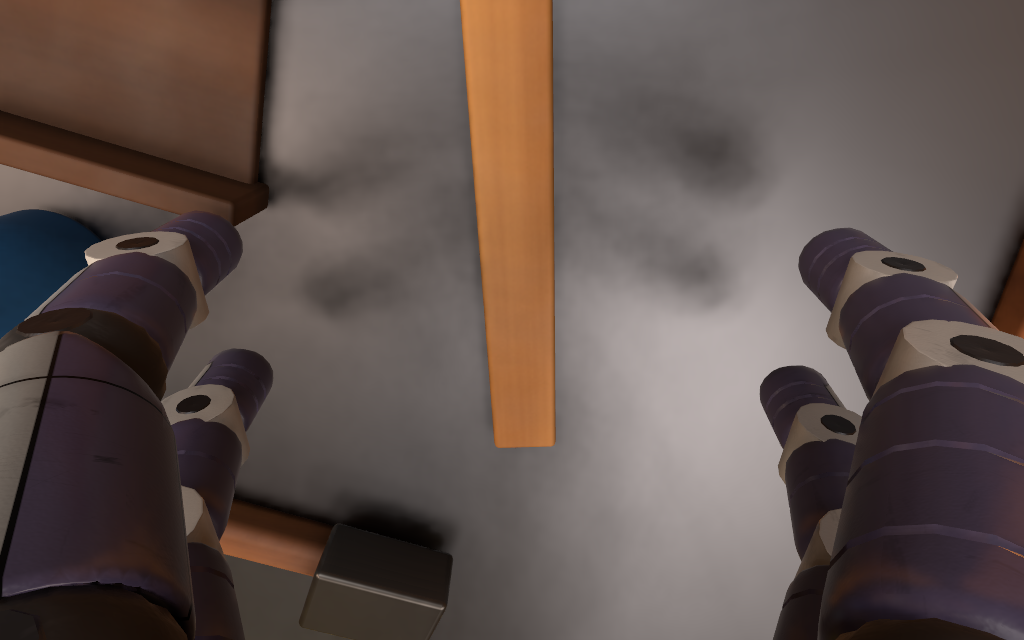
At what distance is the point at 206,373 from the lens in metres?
0.197

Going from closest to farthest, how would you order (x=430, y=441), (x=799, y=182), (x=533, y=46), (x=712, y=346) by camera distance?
(x=533, y=46)
(x=799, y=182)
(x=712, y=346)
(x=430, y=441)

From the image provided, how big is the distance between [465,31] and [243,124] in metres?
0.102

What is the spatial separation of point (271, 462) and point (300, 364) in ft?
0.255

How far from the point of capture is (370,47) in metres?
0.206

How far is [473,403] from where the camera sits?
287 mm

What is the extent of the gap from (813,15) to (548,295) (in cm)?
15.5

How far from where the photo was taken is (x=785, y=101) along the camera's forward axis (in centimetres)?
21.3

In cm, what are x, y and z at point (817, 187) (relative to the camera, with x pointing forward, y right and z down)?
(23.0, 14.0, -6.1)

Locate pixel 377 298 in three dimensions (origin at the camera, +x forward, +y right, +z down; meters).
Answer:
(0.257, -0.069, -0.011)

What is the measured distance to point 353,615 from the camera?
0.299 m

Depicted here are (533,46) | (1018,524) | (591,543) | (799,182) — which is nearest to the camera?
(1018,524)

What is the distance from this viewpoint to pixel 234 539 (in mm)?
303

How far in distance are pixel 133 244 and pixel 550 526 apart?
0.278 m

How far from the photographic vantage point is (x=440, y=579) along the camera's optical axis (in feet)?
1.014

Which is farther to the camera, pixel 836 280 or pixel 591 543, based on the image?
pixel 591 543

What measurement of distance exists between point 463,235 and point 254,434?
179 mm

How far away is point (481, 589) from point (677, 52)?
0.353 metres

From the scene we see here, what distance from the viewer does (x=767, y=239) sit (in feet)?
0.790

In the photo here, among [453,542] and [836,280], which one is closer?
[836,280]

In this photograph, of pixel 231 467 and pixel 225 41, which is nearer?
pixel 231 467

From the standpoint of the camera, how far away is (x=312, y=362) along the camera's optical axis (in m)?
0.275

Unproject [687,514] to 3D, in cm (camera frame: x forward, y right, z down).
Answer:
(32.5, 11.4, 12.6)
